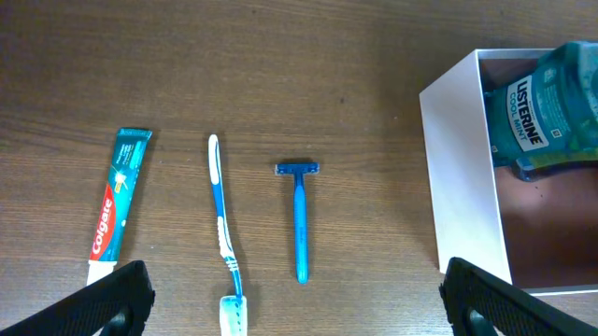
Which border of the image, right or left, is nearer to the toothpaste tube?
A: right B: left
B
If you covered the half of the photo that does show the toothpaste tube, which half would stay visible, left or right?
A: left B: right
B
